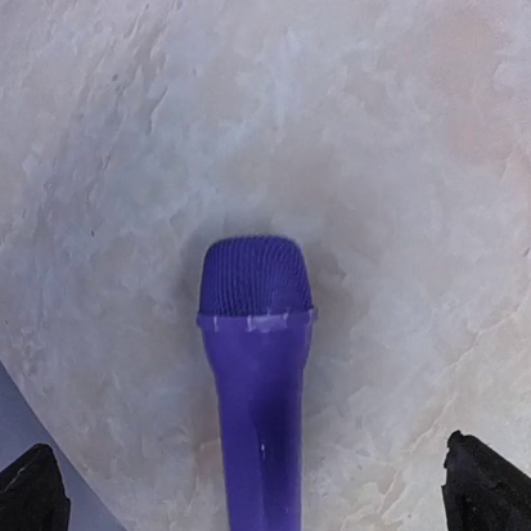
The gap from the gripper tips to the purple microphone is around 7.3cm.
